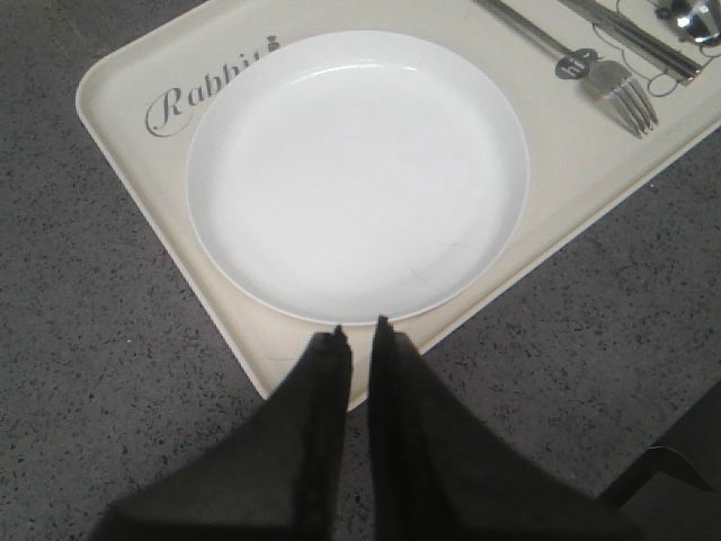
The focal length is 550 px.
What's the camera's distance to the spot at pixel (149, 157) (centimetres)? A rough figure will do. 33cm
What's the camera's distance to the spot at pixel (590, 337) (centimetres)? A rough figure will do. 27cm
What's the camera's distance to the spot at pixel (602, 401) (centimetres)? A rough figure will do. 26cm
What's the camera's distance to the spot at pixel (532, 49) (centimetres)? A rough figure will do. 35cm
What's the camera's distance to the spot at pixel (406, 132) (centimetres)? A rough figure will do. 33cm
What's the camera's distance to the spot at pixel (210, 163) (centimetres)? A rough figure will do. 31cm
